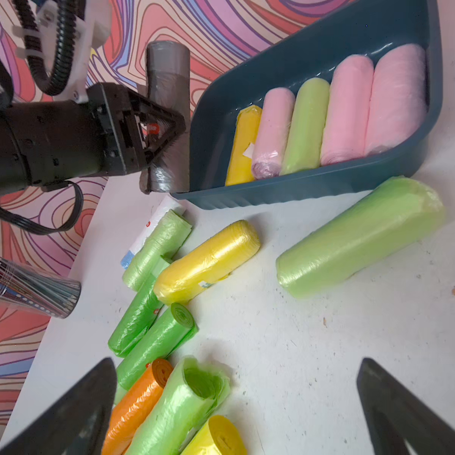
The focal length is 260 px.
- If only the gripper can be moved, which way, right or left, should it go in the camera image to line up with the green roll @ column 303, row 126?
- right
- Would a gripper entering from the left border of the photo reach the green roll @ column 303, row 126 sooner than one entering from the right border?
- no
